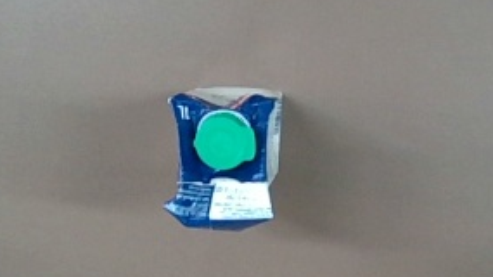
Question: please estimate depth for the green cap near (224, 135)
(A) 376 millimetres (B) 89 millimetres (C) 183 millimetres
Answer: A

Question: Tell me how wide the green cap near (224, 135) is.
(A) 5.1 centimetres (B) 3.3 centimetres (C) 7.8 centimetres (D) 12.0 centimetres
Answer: B

